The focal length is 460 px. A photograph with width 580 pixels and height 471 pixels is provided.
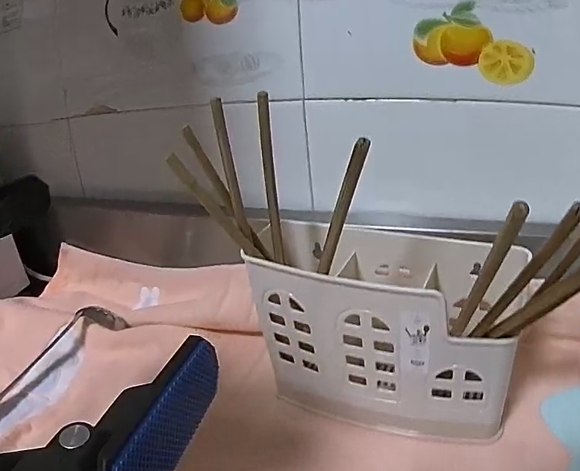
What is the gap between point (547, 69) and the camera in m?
0.305

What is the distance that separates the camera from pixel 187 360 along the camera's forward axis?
0.102 metres

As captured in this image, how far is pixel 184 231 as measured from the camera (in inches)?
19.13

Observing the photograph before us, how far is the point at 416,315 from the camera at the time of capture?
0.267 meters

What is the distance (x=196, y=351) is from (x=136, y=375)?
1.184 feet

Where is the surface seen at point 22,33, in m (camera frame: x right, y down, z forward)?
(-0.379, -0.255, 0.502)

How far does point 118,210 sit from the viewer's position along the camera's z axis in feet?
1.698

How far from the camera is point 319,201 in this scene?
0.438 meters

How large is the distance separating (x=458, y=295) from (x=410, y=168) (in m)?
0.128

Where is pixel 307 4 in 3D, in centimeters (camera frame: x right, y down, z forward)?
(0.8, -19.6, 35.8)

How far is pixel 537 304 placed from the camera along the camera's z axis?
8.58 inches

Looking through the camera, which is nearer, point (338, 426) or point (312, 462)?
point (312, 462)

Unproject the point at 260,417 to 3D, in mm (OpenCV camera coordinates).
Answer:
(-30, 151, 364)

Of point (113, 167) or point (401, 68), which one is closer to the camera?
point (401, 68)

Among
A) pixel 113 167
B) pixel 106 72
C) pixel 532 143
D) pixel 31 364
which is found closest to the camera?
pixel 532 143

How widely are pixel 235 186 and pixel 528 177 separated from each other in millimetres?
242

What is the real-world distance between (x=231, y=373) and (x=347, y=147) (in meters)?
0.234

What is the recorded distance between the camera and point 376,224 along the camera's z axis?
16.20 inches

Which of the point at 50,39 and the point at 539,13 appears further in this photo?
the point at 50,39

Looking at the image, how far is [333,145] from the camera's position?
40.7 centimetres

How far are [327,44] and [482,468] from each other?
1.183 feet

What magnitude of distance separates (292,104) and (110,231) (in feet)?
0.933

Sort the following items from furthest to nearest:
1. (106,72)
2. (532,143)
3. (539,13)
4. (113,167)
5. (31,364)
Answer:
(113,167)
(106,72)
(31,364)
(532,143)
(539,13)
